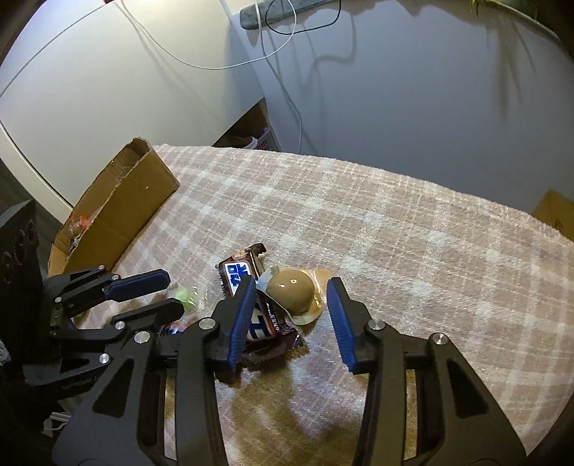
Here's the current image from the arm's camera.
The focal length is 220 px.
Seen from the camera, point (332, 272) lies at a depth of 5.4 inches.
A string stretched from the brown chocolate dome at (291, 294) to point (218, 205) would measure 5.1 inches.
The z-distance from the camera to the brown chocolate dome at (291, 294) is 4.5 inches.
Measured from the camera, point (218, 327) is 2.9 inches away.
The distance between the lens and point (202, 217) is 8.0 inches.
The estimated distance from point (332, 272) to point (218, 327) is 3.3 inches.
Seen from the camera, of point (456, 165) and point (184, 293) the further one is point (456, 165).
